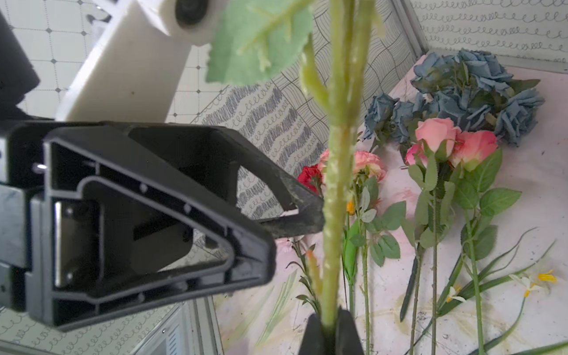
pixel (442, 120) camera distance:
39.4 cm
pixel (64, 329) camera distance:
11.2 cm
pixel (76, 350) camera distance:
70.1 cm
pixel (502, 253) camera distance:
33.9 cm
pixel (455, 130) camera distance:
38.9 cm
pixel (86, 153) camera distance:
10.3 cm
